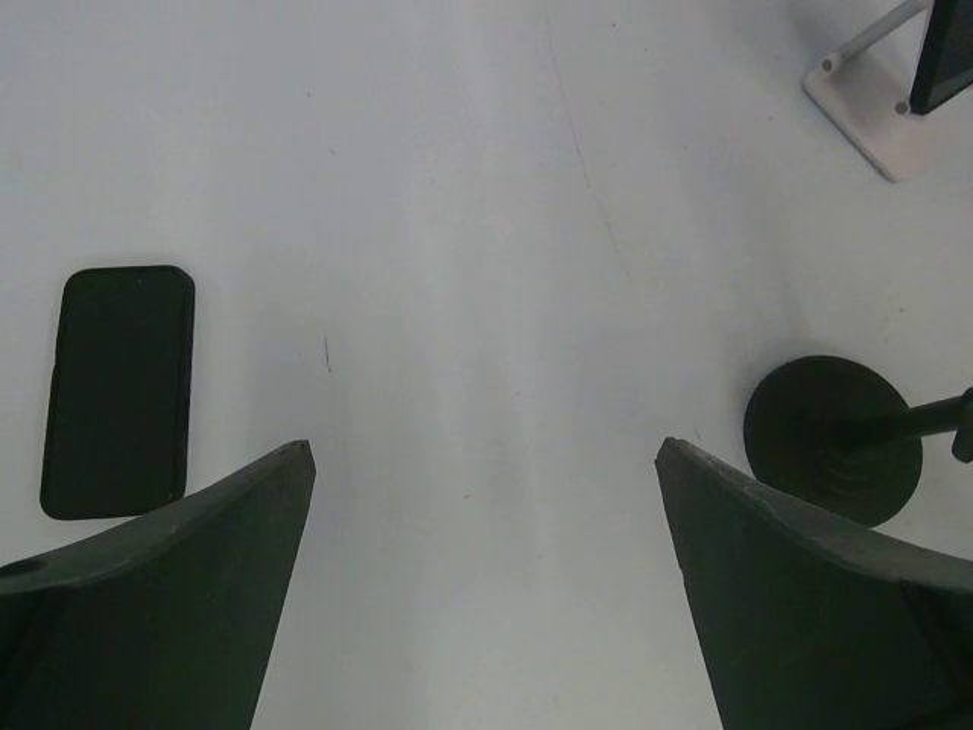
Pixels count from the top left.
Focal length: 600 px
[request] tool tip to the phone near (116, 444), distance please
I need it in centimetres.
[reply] Around 28.8 centimeters to the phone near (116, 444).
